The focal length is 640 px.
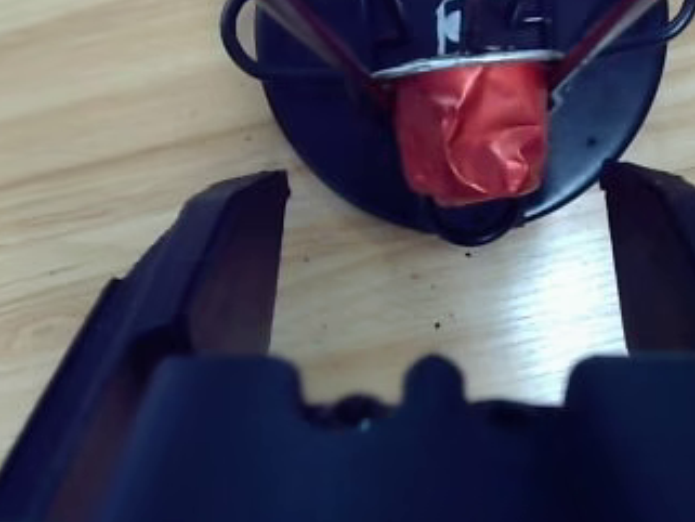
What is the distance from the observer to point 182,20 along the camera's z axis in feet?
0.601

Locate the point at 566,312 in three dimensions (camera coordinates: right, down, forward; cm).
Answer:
(6.2, 1.5, 17.8)

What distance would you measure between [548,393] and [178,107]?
0.133 meters

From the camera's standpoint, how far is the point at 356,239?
184mm

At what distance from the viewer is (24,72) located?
0.192 metres

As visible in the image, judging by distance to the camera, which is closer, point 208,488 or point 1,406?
point 208,488

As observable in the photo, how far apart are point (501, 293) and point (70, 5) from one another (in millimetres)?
146

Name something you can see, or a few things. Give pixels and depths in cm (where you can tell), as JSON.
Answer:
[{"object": "red capsule", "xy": [470, 133], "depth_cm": 12.0}, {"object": "black wire holder", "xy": [457, 24]}]

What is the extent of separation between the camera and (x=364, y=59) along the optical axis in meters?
0.166

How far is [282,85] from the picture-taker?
175 mm

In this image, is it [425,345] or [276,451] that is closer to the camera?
[276,451]

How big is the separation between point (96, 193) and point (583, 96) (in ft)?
0.458

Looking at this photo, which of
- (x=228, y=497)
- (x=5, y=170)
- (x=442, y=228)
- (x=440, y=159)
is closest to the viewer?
(x=228, y=497)

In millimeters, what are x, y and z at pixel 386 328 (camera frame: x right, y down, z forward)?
(11, 19, 186)

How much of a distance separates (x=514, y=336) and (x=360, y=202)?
0.058 meters

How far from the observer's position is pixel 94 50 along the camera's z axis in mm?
188

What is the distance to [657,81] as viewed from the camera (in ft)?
0.527

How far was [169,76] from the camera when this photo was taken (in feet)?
0.610
